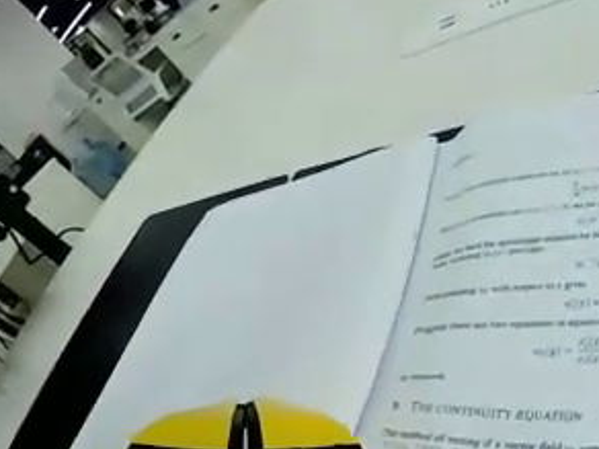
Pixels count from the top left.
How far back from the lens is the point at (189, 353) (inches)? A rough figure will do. ~8 in
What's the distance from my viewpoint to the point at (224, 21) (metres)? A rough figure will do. ~2.30 m
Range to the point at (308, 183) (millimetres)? ~248 mm
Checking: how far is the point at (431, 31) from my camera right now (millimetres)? ~290 mm
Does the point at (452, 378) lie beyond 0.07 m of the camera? yes
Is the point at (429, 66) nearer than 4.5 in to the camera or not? no
